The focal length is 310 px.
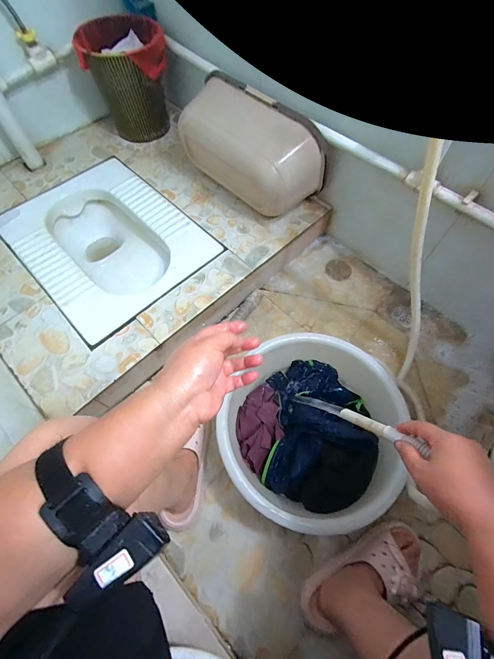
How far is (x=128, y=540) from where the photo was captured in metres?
0.227

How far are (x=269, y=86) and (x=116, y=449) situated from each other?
0.921 m

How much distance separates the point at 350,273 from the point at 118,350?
0.683m

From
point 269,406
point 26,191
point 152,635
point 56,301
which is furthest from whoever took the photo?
point 26,191

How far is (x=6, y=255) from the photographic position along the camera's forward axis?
2.706 ft

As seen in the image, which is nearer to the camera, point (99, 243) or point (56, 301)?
point (56, 301)

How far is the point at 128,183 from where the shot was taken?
95.3 centimetres

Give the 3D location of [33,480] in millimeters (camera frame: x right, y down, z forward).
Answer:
(-153, 109, 225)

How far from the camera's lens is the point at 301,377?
70.2 cm

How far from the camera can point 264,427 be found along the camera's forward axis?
0.636 meters

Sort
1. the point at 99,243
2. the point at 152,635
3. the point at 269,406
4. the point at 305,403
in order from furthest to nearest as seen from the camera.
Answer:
the point at 99,243, the point at 269,406, the point at 305,403, the point at 152,635

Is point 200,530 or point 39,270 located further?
point 39,270

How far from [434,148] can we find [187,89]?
3.036 feet

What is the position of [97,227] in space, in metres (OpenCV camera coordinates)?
(-0.501, -0.341, 1.045)

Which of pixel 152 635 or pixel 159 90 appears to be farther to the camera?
pixel 159 90

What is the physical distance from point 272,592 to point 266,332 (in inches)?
21.53

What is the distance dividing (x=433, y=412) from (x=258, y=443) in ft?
1.454

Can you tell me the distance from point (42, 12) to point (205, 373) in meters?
1.155

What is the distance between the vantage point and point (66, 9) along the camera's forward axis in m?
0.865

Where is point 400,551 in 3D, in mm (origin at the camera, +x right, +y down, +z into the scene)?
(279, 405, 569)

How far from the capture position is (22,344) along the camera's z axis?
706 mm

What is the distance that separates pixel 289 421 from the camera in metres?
0.648

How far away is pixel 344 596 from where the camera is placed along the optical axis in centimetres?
53.5
